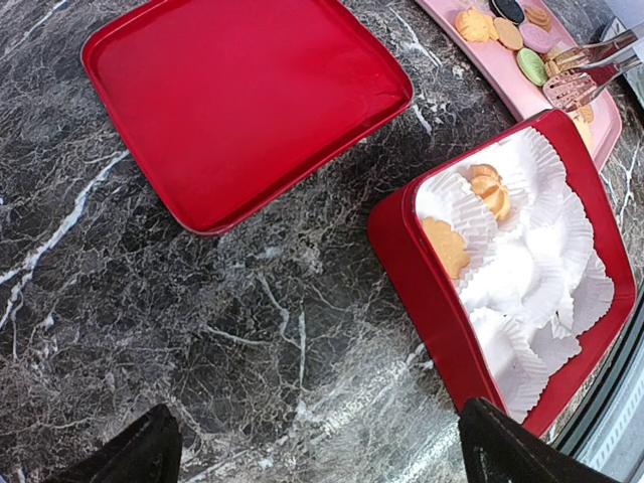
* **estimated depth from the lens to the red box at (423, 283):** 18 cm
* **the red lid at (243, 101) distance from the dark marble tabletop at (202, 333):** 15 cm
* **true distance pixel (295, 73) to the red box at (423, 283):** 16 cm
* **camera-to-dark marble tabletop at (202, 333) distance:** 19 cm
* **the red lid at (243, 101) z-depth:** 21 cm
